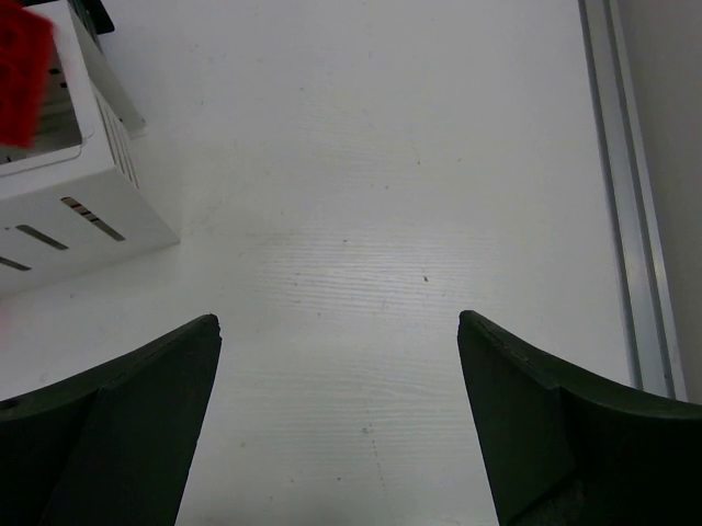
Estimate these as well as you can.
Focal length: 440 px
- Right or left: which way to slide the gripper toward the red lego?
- Left.
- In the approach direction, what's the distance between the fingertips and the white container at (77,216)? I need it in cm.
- About 10.0 centimetres.
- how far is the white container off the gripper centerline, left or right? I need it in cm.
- Left by 15.2 centimetres.
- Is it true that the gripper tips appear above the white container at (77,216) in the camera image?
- No.
